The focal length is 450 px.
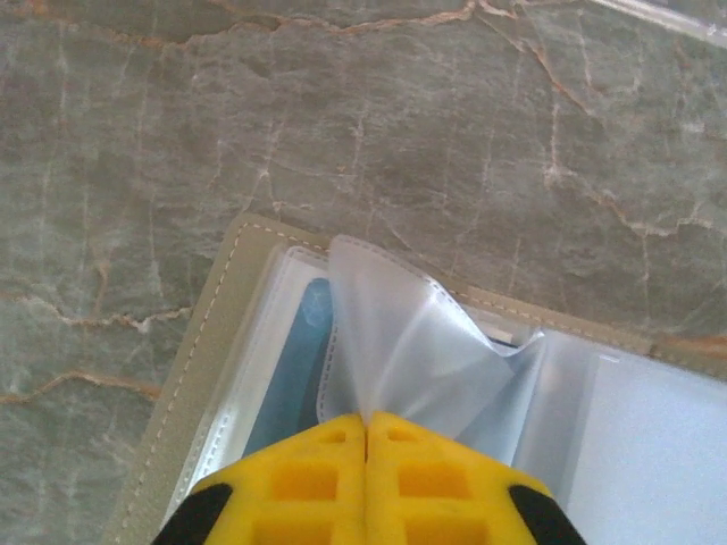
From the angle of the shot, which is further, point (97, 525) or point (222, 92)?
point (222, 92)

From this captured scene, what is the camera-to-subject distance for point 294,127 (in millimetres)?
116

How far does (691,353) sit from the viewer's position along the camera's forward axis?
0.342 ft

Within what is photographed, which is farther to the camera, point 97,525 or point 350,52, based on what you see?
point 350,52

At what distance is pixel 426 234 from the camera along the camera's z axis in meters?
0.110

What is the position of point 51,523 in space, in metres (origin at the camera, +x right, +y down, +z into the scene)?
(-0.070, 0.057, 0.098)

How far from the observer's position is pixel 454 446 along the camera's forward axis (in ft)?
0.246

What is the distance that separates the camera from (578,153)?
0.114m

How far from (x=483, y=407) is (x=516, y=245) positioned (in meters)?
0.040

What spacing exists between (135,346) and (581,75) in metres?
0.134

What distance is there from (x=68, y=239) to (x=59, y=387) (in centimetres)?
3.6

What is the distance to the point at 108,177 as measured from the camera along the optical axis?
0.372 ft

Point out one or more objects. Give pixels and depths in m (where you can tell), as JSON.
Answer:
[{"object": "clear pocket", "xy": [397, 329]}, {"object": "card holder", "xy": [195, 375], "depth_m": 0.104}]

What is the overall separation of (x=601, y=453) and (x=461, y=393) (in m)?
0.033

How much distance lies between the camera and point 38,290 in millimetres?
108

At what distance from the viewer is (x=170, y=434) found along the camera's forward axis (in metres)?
0.101

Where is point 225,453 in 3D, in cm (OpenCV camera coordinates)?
(-3.2, 4.2, 10.0)
